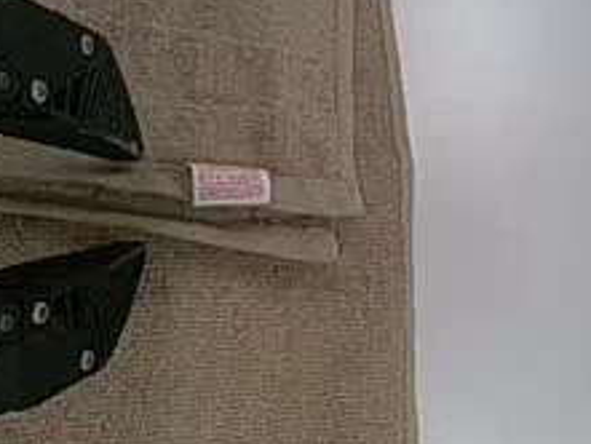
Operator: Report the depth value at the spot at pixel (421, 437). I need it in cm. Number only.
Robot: 24.6
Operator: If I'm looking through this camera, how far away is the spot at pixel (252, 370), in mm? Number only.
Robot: 223
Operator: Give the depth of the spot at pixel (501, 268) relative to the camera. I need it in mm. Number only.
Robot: 279
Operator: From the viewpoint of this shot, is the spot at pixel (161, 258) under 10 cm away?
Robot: no
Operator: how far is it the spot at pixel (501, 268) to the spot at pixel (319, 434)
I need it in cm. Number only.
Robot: 12.1
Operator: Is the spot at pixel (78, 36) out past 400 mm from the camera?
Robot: no
